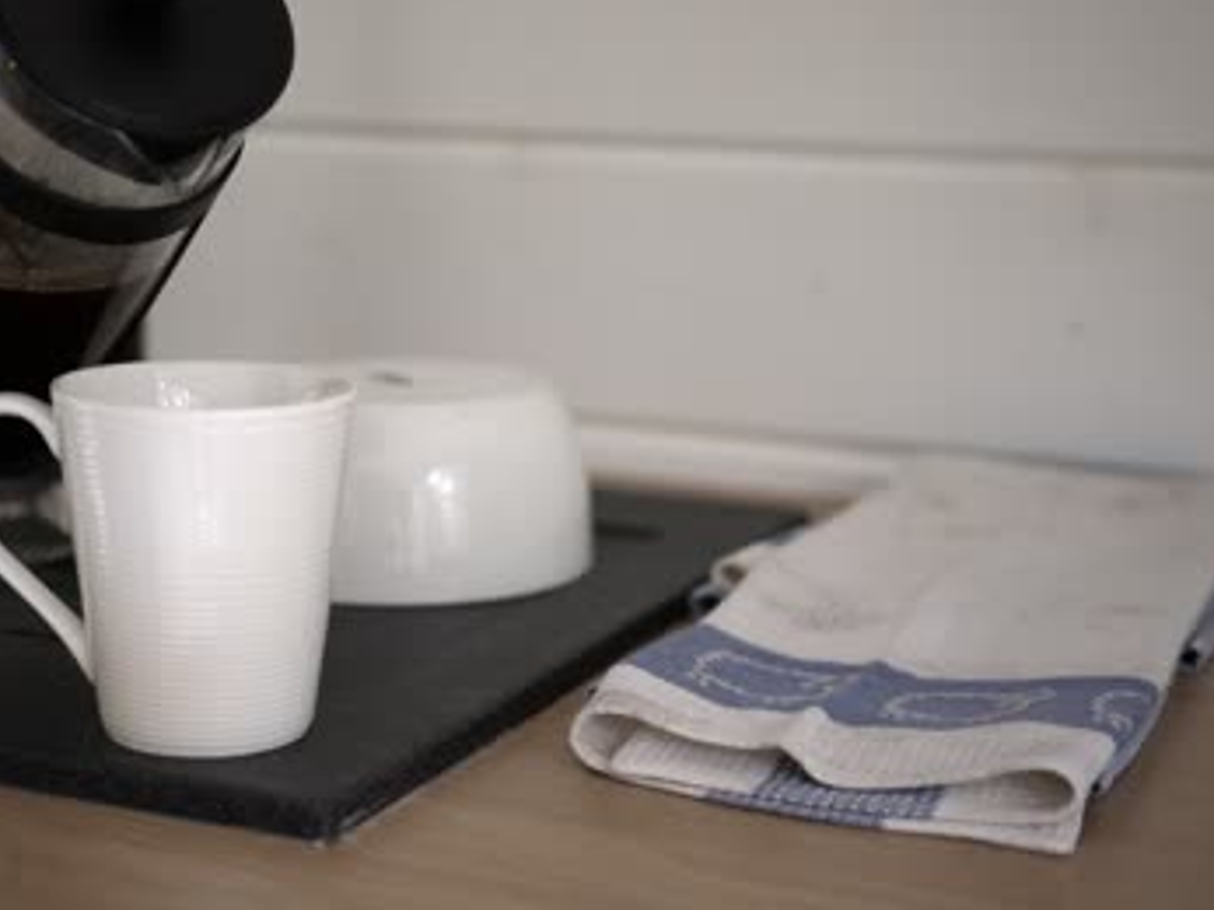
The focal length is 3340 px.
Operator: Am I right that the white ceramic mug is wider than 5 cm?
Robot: yep
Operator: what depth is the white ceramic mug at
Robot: 93 cm
